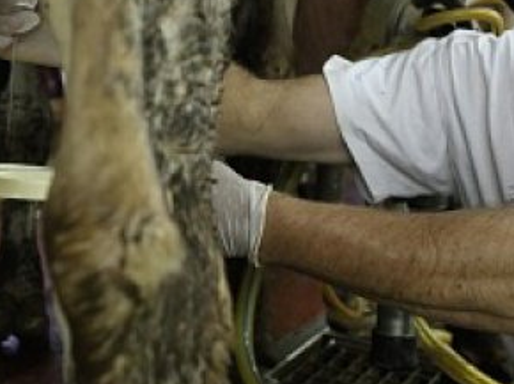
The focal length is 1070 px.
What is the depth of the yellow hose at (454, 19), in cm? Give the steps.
Endpoints: (417, 21), (506, 22)
Physical span ≈ 17.4 cm
Span in the image = √((506 - 417)² + (22 - 21)²) = 89 px
Distance = focal length × physical span / span in the image = 1070 × 17.4 / 89 = 209.2 cm
